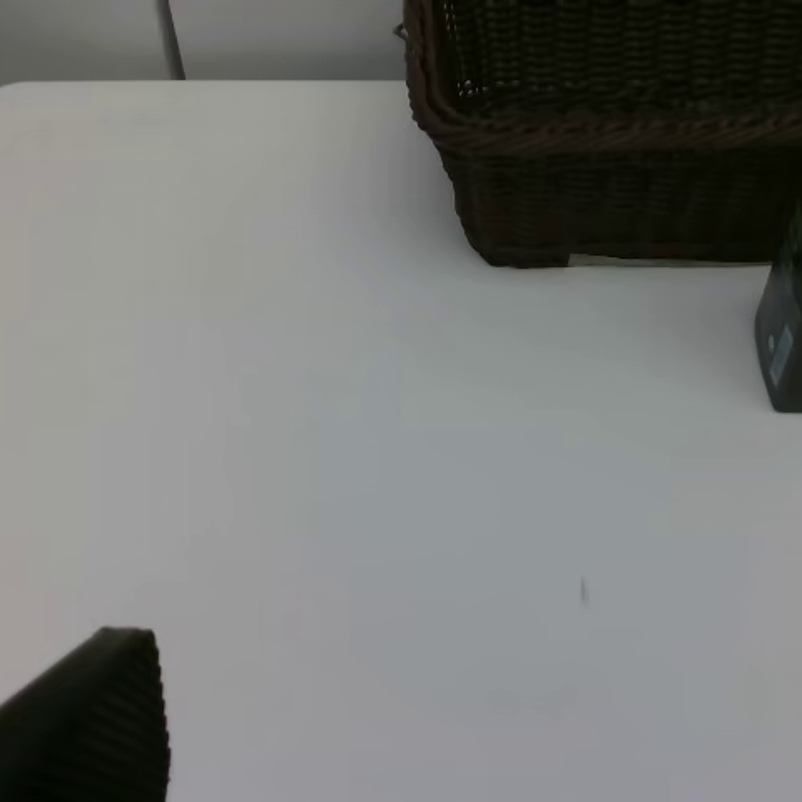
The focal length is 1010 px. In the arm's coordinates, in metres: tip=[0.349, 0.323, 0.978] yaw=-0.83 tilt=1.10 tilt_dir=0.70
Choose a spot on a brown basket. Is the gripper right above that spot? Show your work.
Brown basket: pixel (635, 129)
Spot straight below the gripper: below the image
Offset right in the image: about 0.089 m
Offset up in the image: about 0.332 m
Image right, in the arm's axes = (cos(yaw), sin(yaw)) = (cos(-0.83), sin(-0.83)) = (0.675, -0.738)
Image up, in the arm's axes = (-sin(yaw), cos(yaw)) = (0.738, 0.675)
Move = offset right * image right + offset up * image up = 0.089 * (0.675, -0.738) + 0.332 * (0.738, 0.675) = (0.305, 0.158) m
Goal = tip + move = (0.349, 0.323) + (0.305, 0.158) = (0.654, 0.481) m
Distance to move = sqrt(0.305^2 + 0.158^2) = 0.343 m
Lined up (within 0.02 m)? 0.343 >= 0.02, so no
